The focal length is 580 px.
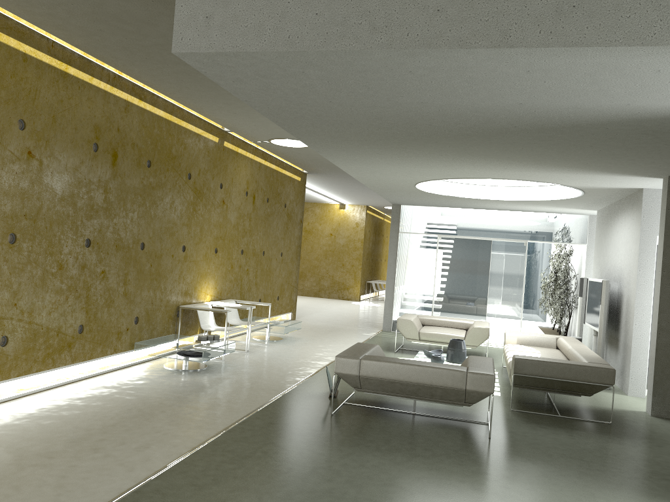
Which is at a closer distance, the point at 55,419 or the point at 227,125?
the point at 55,419

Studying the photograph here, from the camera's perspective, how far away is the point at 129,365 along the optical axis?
697 cm

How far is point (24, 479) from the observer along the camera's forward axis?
11.7ft

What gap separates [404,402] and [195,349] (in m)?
2.48

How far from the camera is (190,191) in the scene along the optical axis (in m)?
8.04

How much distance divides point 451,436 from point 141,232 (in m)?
4.25

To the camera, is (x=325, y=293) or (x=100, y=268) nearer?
(x=100, y=268)

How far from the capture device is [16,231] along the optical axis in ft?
16.8

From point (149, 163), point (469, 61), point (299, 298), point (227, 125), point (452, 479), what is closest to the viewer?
point (469, 61)

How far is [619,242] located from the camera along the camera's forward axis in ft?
28.4

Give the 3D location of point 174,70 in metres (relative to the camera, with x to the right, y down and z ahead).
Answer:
(-1.66, -1.87, 5.99)

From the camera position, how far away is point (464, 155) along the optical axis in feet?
20.4

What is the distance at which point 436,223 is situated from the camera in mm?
12110

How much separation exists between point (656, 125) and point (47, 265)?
5.40m

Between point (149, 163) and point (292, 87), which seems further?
point (149, 163)

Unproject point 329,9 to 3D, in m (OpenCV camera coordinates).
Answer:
(-0.03, -1.40, 3.35)

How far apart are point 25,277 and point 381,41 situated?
3.91m

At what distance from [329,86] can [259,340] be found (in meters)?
6.38

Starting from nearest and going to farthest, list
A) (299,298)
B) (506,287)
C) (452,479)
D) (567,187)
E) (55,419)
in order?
(452,479) < (55,419) < (567,187) < (506,287) < (299,298)

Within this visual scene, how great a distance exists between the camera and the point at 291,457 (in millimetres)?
4314

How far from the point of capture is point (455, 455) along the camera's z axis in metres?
4.63

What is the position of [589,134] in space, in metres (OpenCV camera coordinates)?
(2.13, -0.98, 4.86)

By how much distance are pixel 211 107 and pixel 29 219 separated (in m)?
2.97
